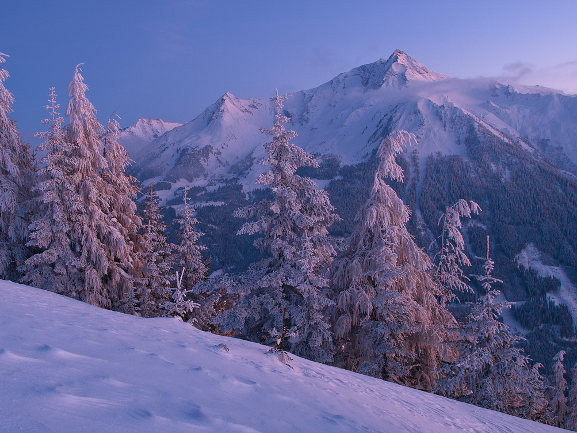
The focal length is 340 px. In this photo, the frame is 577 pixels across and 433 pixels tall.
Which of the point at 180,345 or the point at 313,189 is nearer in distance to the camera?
the point at 180,345

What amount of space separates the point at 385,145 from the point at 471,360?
22.5ft

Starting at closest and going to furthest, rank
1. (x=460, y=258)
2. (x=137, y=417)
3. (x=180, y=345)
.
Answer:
1. (x=137, y=417)
2. (x=180, y=345)
3. (x=460, y=258)

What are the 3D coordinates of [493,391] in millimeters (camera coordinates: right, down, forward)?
(5462, 4664, 9395)

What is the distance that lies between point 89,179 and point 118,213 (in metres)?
2.31

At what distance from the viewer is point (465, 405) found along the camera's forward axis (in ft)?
24.5

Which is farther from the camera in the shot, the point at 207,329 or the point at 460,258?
the point at 207,329

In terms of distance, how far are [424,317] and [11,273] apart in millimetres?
15901

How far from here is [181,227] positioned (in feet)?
59.4

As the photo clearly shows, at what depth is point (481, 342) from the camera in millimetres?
9926

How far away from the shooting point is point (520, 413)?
9535 mm

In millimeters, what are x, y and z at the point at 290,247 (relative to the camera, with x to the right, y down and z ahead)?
(56, 934, 10092)

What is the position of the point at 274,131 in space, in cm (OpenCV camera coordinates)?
(-46, -274, 1096)

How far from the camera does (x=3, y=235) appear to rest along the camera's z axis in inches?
524

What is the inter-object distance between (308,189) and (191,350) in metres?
6.70

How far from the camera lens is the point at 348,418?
4.49m

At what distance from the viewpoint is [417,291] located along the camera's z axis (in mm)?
11924

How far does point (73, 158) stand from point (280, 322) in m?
10.1

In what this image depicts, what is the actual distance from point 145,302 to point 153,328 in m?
9.43

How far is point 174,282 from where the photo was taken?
18208 mm

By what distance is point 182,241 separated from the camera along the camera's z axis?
1801 centimetres

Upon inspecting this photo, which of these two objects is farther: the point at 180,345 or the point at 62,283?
the point at 62,283

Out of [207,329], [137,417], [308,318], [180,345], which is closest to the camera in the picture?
[137,417]
